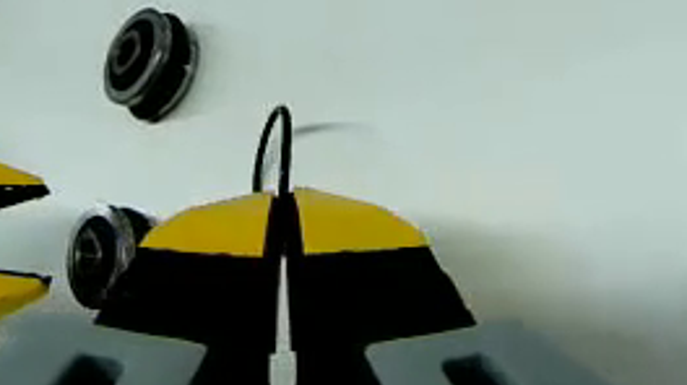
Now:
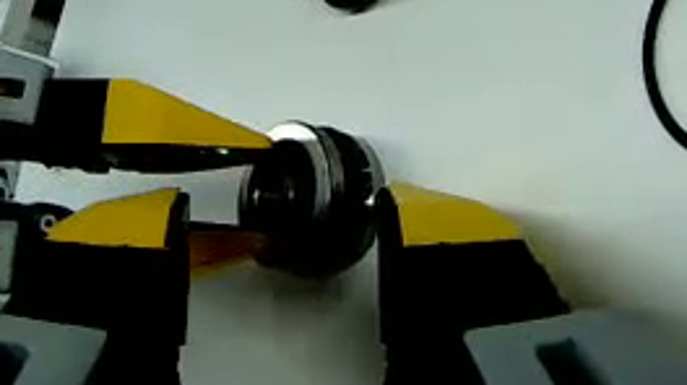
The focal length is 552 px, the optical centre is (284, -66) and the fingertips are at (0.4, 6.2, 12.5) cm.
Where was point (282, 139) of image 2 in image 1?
[93, 215]
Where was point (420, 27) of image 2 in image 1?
[191, 138]
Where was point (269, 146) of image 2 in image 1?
[84, 219]
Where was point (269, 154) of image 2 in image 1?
[84, 225]
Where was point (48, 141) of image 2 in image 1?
out of view
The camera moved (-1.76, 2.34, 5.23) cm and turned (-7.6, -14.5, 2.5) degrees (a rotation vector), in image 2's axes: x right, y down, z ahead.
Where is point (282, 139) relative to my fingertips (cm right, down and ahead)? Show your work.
Same point in image 1: (93, 215)
Lens distortion: too large to triangulate
Depth by eye ≈ 13.8 cm
Right of the camera ≈ -0.1 cm
Down from the camera ≈ 5.4 cm
From the fingertips = (right, down, depth) − fingertips = (-0.1, 5.4, 13.8) − (0.4, 6.2, 12.5) = (-0.5, -0.8, 1.3) cm
Between the fingers? maybe
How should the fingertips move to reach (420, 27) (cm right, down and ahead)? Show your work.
Same point in image 1: (191, 138)
Lens distortion: too large to triangulate
Depth by eye ≈ 14.2 cm
Right of the camera = (x − centre x) × depth / focal length = (420 − 284) × 14.2 / 552 = 3.5 cm
Down from the camera = (y − centre y) × depth / focal length = (27 − (-66)) × 14.2 / 552 = 2.4 cm
From the fingertips = (right, down, depth) − fingertips = (3.5, 2.4, 14.2) − (0.4, 6.2, 12.5) = (3.1, -3.8, 1.7) cm
Between the fingers? no
